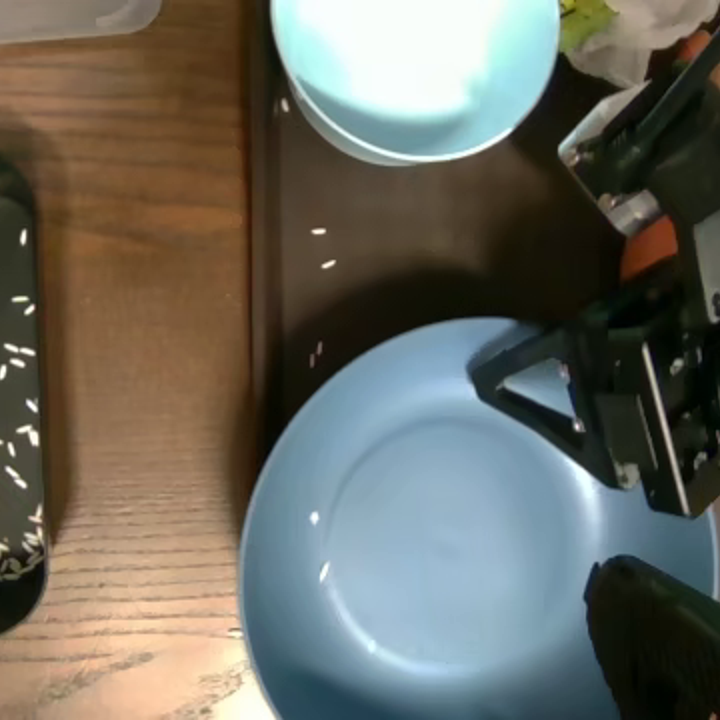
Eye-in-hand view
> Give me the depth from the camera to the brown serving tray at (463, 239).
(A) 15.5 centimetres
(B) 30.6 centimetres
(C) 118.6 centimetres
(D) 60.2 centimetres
B
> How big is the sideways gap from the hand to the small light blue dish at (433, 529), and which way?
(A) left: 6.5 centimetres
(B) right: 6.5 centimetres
B
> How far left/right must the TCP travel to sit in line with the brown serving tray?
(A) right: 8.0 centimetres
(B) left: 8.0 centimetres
A
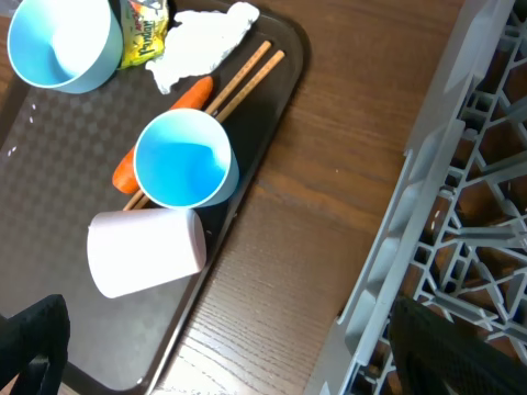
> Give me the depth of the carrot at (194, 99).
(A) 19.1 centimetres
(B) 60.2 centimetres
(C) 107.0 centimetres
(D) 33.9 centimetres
D
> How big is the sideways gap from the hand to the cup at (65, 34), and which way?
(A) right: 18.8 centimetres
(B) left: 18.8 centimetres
B
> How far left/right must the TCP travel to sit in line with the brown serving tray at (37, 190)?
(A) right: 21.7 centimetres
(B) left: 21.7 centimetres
B
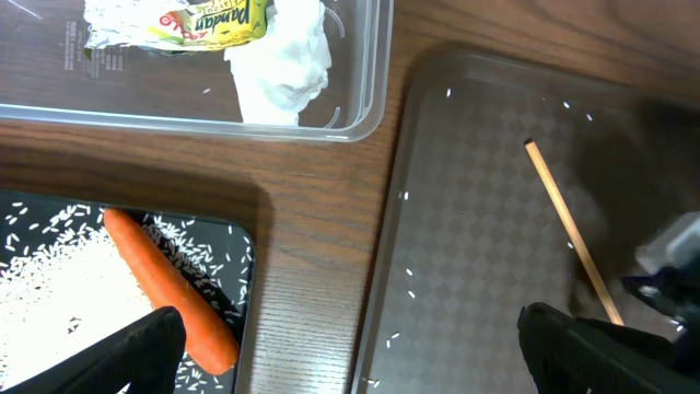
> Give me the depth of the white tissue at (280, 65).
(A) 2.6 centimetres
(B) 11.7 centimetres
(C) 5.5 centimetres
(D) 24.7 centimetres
D
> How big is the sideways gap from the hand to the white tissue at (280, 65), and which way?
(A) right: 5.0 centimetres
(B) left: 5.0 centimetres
B
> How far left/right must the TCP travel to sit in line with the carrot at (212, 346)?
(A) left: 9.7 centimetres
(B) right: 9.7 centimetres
A
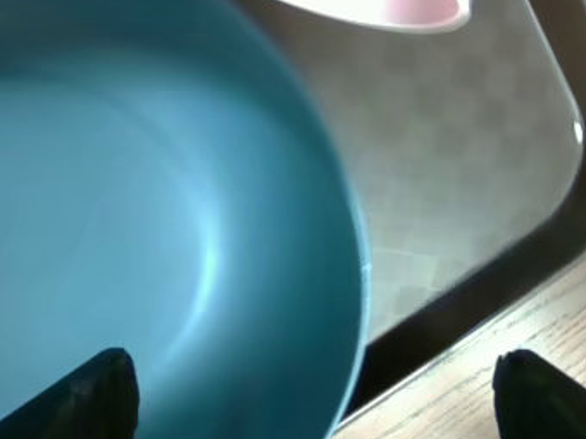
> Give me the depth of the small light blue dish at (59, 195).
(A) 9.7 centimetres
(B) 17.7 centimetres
B
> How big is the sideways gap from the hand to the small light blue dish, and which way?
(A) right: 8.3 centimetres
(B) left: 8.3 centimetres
B
